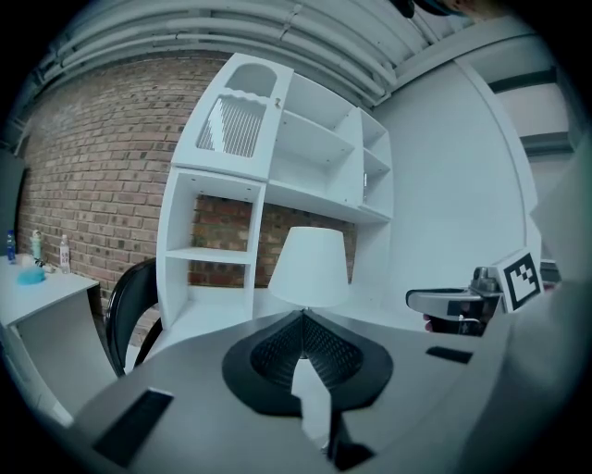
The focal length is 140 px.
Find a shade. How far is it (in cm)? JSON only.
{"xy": [309, 275], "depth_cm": 28.3}
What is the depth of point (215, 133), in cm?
33.0
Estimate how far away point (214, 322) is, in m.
0.395
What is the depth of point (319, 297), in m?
0.268
